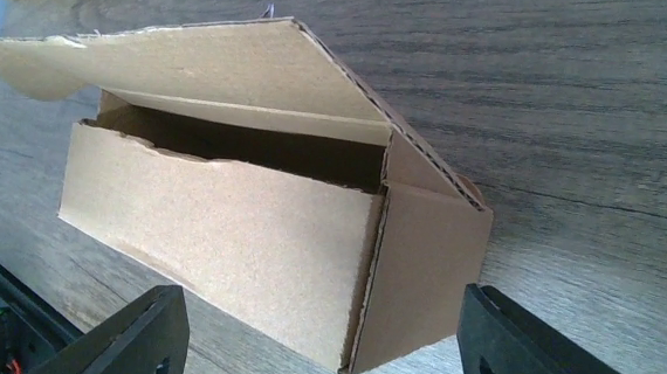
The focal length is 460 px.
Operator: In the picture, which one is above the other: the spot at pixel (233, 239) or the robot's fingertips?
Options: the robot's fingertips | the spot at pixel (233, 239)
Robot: the spot at pixel (233, 239)
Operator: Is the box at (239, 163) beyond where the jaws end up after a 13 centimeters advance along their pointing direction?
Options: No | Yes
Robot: No
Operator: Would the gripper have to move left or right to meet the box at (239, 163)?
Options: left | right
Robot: left
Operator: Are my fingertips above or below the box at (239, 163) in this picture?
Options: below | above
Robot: below
